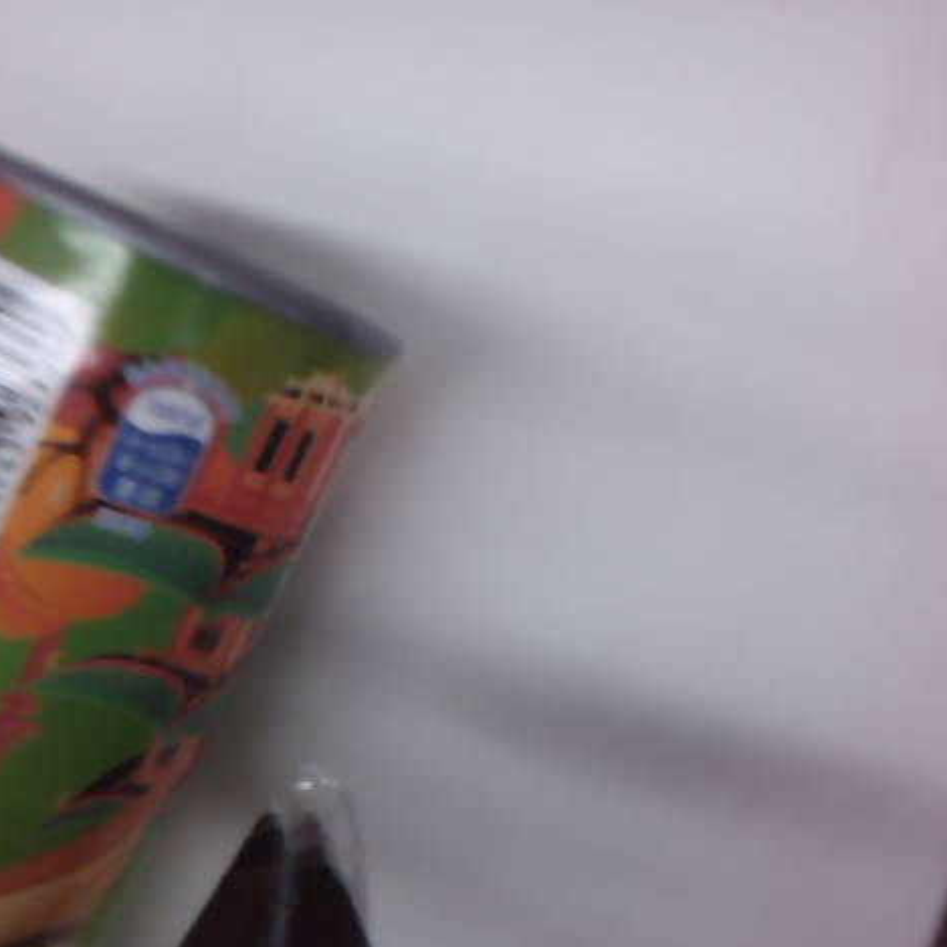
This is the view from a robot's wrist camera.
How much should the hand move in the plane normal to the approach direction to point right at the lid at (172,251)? 12 millimetres to the left and 51 millimetres up
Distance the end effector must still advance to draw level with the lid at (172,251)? 36 millimetres
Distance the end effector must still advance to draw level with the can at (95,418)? 29 millimetres
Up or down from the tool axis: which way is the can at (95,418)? up
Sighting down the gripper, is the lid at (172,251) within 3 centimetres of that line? no
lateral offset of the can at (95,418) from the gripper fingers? 21 millimetres to the left
